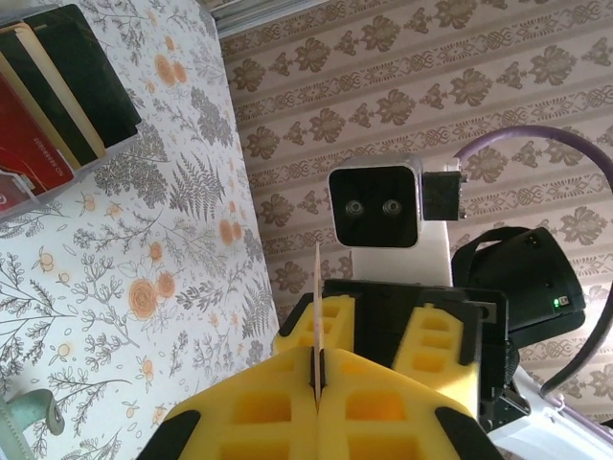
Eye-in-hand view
After the wrist spins the camera 180 degrees about its viewing axis, where does the holder near x=123, y=140 appear, left or right?
1. left
2. right

2. right

Which direction in the picture, right or left, would the red card near x=21, y=158 travel if it were pushed directly away from the gripper?
1. left
2. right

1. left

Swinging the camera to the right, is the red card near x=21, y=158 lost from view later or earlier than the middle of the current shot?
1. earlier
2. later

1. earlier

